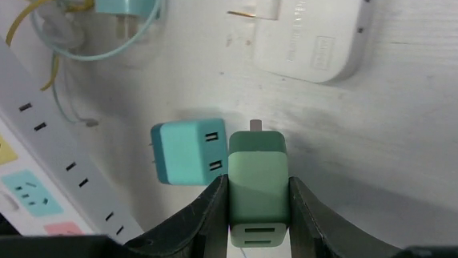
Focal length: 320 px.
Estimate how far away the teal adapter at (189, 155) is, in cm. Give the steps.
True size ≈ 3.9 cm
Opposite edges: (187, 120), (192, 185)
Size in the image = √((192 − 187)² + (185 − 120)²) = 65 px
Depth = focal length × true size ÷ size in the image = 320 × 3.9 ÷ 65 = 19.2 cm
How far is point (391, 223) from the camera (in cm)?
15.1
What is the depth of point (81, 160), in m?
0.20
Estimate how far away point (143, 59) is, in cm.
23.8
